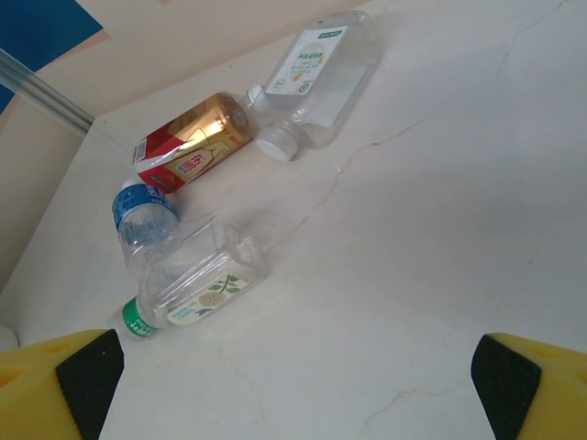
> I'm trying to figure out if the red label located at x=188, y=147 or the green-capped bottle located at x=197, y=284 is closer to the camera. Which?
Comparing how far the red label located at x=188, y=147 and the green-capped bottle located at x=197, y=284 are from the camera, the nearer is the green-capped bottle.
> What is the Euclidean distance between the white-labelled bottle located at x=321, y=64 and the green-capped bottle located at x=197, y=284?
distance from the white-labelled bottle located at x=321, y=64 to the green-capped bottle located at x=197, y=284 is roughly 0.234 meters
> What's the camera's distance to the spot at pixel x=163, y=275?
Relative to the camera, the spot at pixel x=163, y=275 sits at a depth of 0.320 meters.
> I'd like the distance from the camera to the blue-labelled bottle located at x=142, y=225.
The blue-labelled bottle located at x=142, y=225 sits 0.381 meters from the camera.
